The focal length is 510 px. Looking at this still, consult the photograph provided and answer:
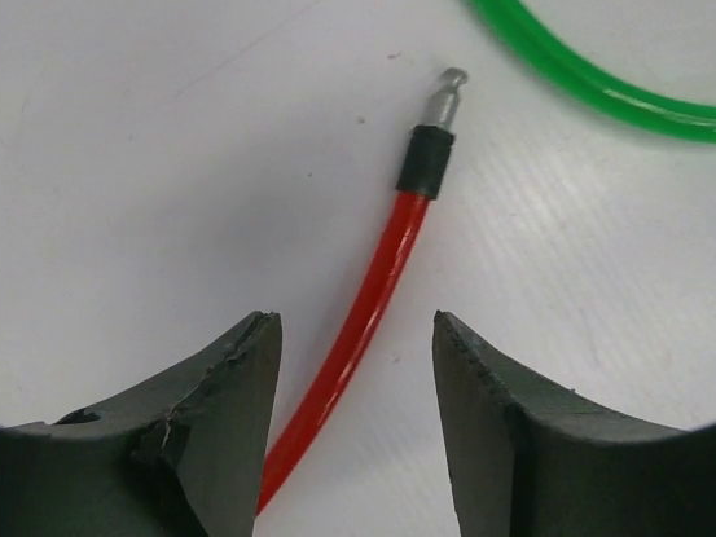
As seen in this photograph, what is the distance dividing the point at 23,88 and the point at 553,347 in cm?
24.8

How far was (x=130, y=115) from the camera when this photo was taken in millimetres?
211

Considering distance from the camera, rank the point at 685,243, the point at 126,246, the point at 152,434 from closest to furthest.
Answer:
the point at 152,434, the point at 685,243, the point at 126,246

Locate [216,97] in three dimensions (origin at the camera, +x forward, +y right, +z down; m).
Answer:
(0.207, -0.058, -0.070)

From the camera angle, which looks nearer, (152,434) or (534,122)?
(152,434)

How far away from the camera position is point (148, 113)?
0.210m

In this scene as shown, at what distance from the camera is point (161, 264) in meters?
0.217

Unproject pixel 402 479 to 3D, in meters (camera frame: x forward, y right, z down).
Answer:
(0.218, 0.019, 0.090)

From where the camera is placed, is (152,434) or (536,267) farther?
(536,267)

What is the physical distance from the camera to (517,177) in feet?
0.651

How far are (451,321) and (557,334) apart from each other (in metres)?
0.091

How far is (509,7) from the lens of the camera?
0.182 metres

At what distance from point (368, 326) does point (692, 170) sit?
138 millimetres

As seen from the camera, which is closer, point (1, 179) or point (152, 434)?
point (152, 434)

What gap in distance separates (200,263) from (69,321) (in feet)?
0.223

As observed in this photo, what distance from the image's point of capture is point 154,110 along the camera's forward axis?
210mm

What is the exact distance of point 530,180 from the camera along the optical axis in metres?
0.198

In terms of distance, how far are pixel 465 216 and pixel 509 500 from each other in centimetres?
14.2

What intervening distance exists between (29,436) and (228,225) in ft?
0.575

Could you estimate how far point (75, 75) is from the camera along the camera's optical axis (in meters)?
0.211

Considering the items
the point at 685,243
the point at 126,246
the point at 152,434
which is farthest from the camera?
the point at 126,246

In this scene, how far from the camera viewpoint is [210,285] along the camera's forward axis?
0.710 ft

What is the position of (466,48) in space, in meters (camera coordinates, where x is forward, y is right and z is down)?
(0.195, 0.042, -0.085)
